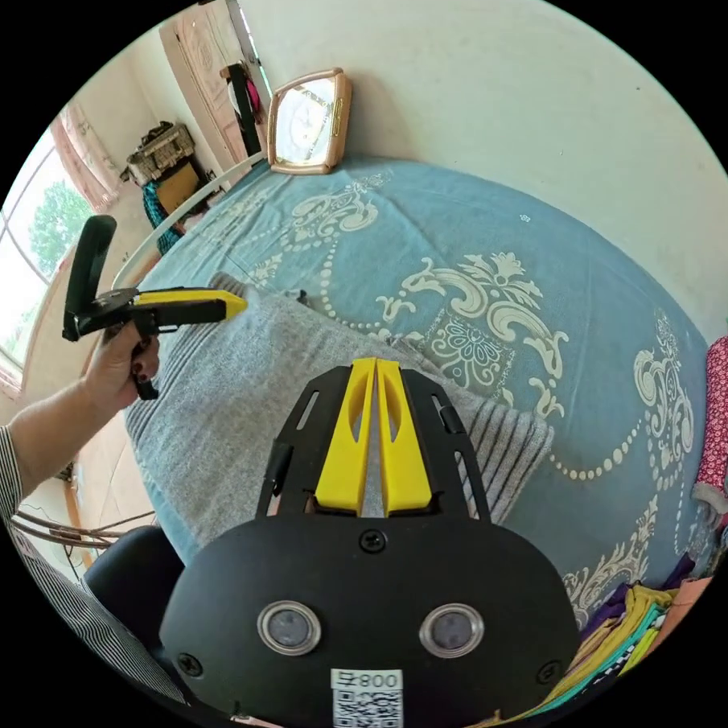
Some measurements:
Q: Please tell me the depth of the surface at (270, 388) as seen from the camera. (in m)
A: 0.309 m
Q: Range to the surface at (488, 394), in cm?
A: 26.0 cm
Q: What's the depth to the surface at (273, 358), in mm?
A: 328 mm
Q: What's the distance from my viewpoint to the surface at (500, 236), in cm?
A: 35.7 cm
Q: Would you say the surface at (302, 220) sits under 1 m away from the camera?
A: Yes
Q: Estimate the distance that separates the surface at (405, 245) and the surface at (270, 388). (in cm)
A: 34.2 cm
